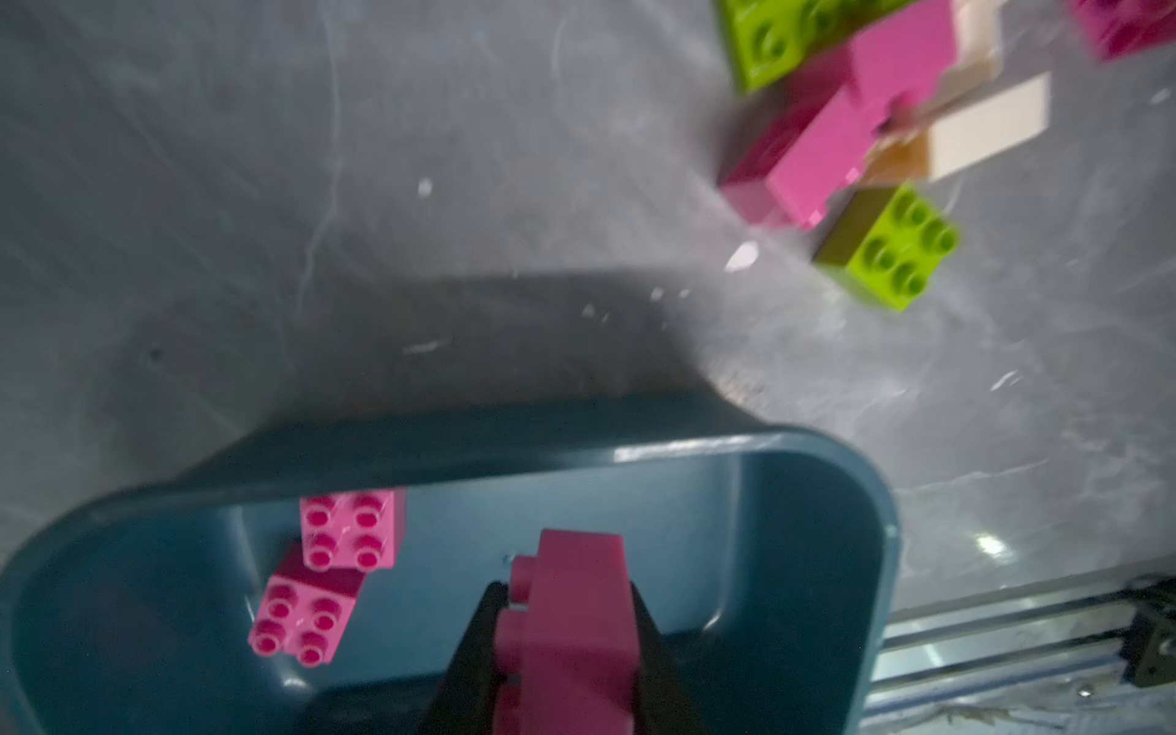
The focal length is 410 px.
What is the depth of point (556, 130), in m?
0.139
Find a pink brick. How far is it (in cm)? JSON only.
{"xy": [308, 601], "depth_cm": 15.7}
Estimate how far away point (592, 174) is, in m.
0.144
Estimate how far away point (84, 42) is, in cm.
11.7
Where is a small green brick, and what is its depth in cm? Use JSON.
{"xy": [884, 248], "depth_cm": 14.1}
